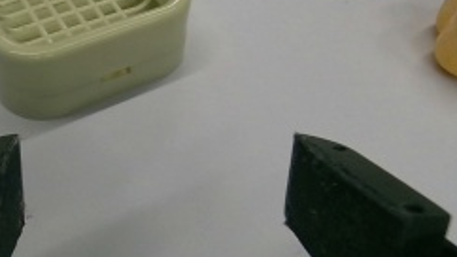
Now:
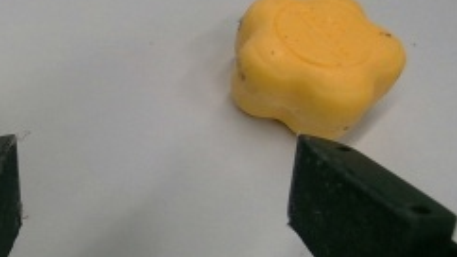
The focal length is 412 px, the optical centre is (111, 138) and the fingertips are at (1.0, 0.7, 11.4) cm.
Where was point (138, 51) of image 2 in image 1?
[335, 7]
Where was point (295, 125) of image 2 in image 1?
out of view
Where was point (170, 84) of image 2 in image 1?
[368, 37]
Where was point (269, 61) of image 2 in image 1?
out of view
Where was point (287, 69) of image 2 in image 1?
out of view
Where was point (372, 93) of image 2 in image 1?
out of view
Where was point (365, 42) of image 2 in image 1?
out of view
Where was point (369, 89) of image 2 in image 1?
out of view
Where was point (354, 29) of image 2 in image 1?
out of view
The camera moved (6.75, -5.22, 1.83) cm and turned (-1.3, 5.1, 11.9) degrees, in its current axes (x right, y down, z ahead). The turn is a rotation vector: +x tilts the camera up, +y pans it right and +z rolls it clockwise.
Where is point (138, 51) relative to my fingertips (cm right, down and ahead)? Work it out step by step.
In image 1: (335, 7)
Lens distortion: small
Corrected for the turn = (335, 7) rotated by (1.3, -5.1, -11.9) degrees = (260, -36)
Disparity in x = 260 - 138 = 122 px
Pixels from centre = 260 - 111 = 149 px
Depth = (focal length * move right - pixels from centre * move ahead) / disparity = (412 * 6.75 - 149 * 1.83) / 122 = (2781 - 272.67) / 122 = 2508.33 / 122 = 20.6 cm
Right of the camera = (x - centre x) * depth / focal length = (138 - 111) * 20.6 / 412 = 1.4 cm
Down from the camera = (y - centre y) * depth / focal length = (51 - 138) * 20.6 / 412 = -4.4 cm
From the fingertips = (right, down, depth) - fingertips = (1.4, -4.4, 20.6) - (1.0, 0.7, 11.4) = (0.4, -5.1, 9.2) cm
Between the fingers? no
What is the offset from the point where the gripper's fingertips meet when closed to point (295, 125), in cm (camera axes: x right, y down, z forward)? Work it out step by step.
In image 1: out of view, so can't triangulate
Estimated depth ≈ 16.8 cm
Right of the camera = (x - centre x) * depth / focal length = (295 - 111) * 16.8 / 412 = 7.5 cm
Down from the camera = (y - centre y) * depth / focal length = (125 - 138) * 16.8 / 412 = -0.5 cm
From the fingertips = (right, down, depth) - fingertips = (7.5, -0.5, 16.8) - (1.0, 0.7, 11.4) = (6.5, -1.2, 5.4) cm
Between the fingers? no
